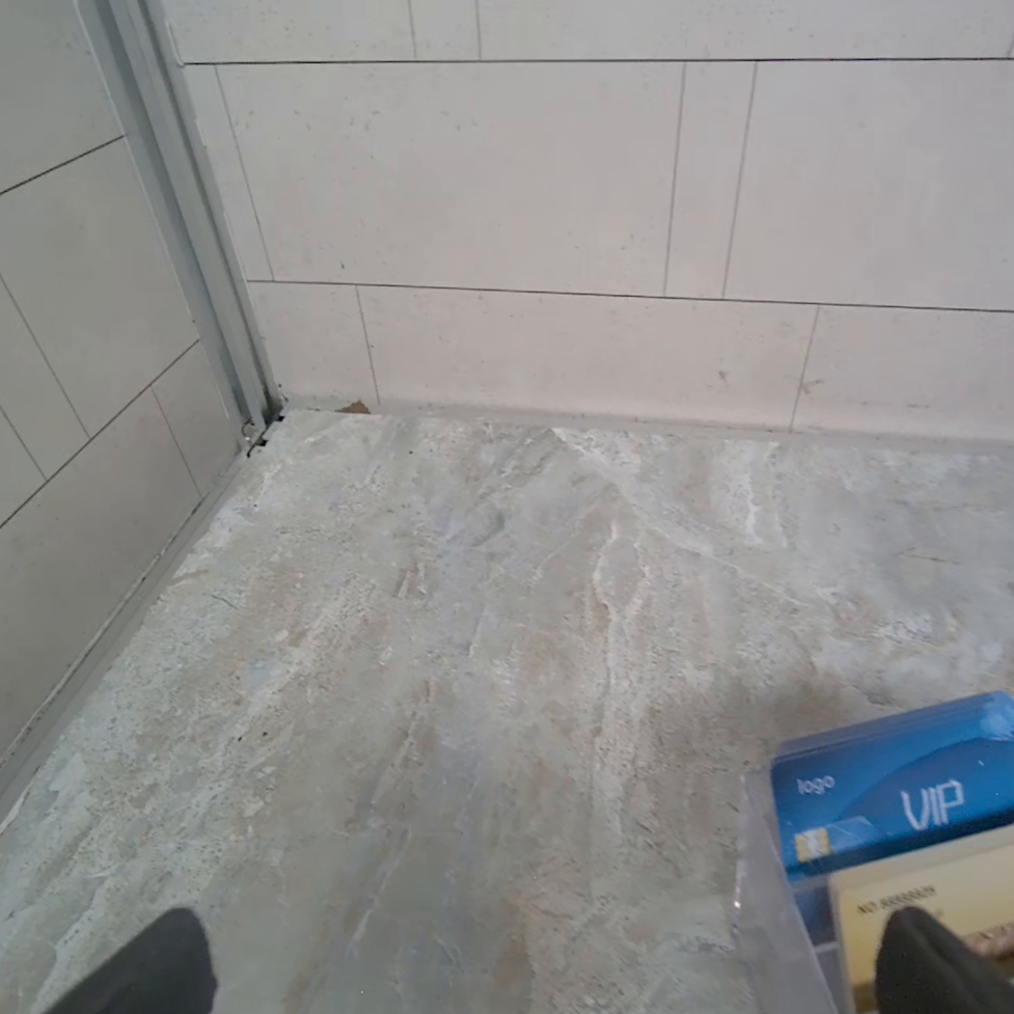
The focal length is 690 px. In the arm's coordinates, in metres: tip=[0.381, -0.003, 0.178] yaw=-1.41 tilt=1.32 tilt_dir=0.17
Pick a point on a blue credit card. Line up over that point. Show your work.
Blue credit card: at (897, 784)
Where the gripper would land: below the picture
Offset right in the picture ~ 0.114 m
Offset up in the picture ~ 0.082 m
Picture right, in the arm's axes = (cos(yaw), sin(yaw)) = (cos(-1.41), sin(-1.41)) = (0.160, -0.987)
Picture up, in the arm's axes = (-sin(yaw), cos(yaw)) = (0.987, 0.160)
Move = offset right * picture right + offset up * picture up = 0.114 * (0.160, -0.987) + 0.082 * (0.987, 0.160) = (0.099, -0.099) m
Goal = tip + move = (0.381, -0.003) + (0.099, -0.099) = (0.480, -0.102) m
Distance to move = sqrt(0.099**2 + (-0.099)**2) = 0.140 m
Lined up before the move (within 0.02 m)? 0.140 >= 0.02, so no
